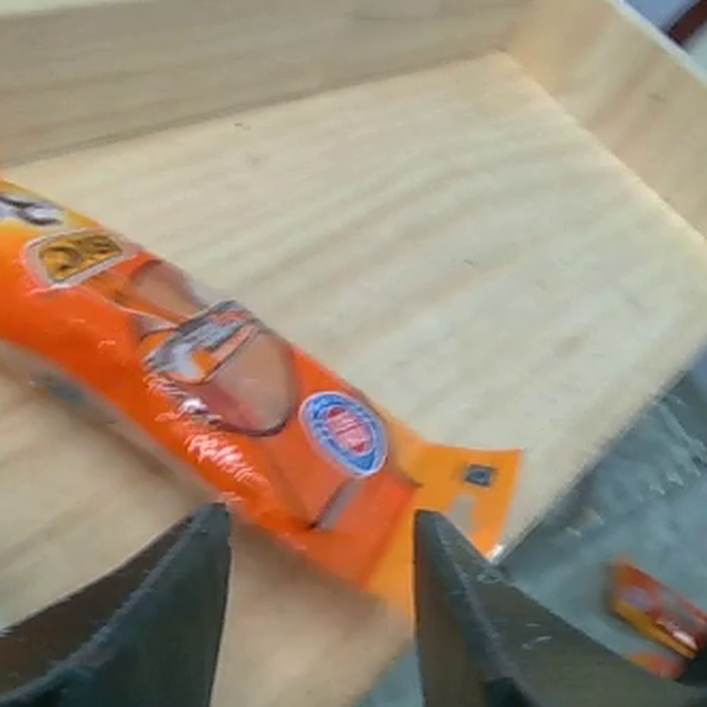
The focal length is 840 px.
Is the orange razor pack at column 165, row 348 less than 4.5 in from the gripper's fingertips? Yep
